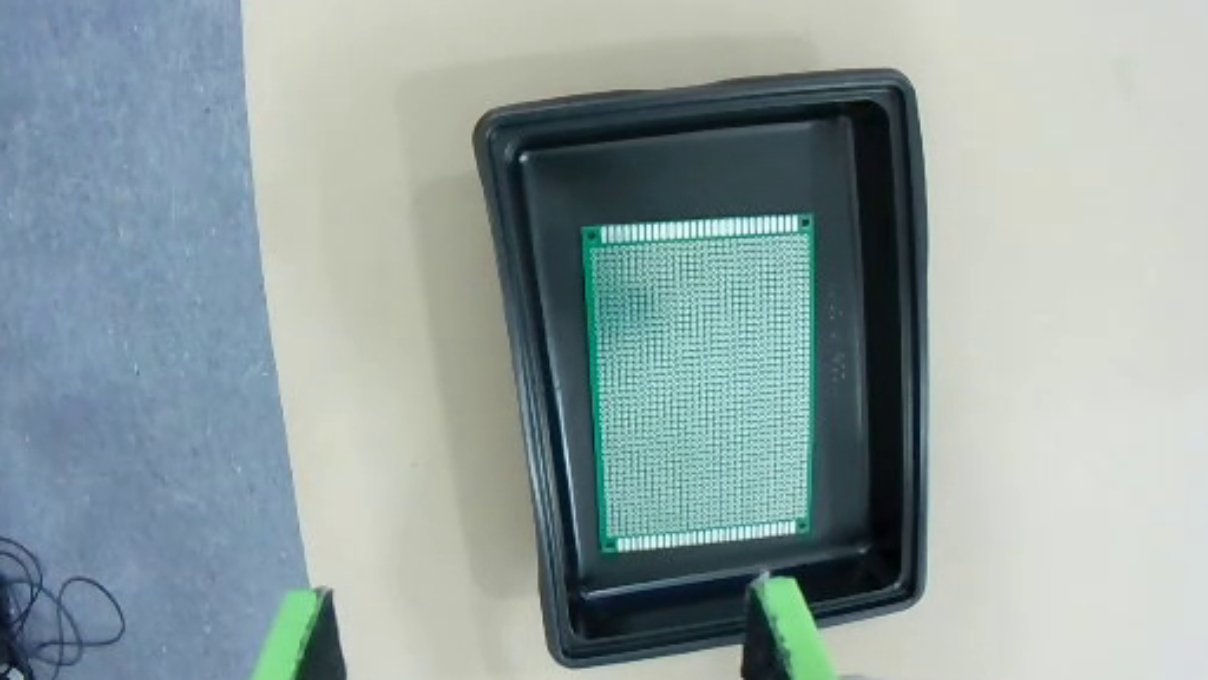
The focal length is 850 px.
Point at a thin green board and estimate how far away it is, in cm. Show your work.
Location: (697, 303)
Opposite edges: (593, 389), (812, 376)
Size in the image = sqrt((812 - 593)^2 + (389 - 376)^2) = 219 px
Real size ≈ 7.8 cm
Depth = focal length * real size / size in the image = 850 * 7.8 / 219 = 30.3 cm
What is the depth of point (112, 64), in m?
1.050
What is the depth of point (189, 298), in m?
1.141
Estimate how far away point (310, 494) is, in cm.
30.1
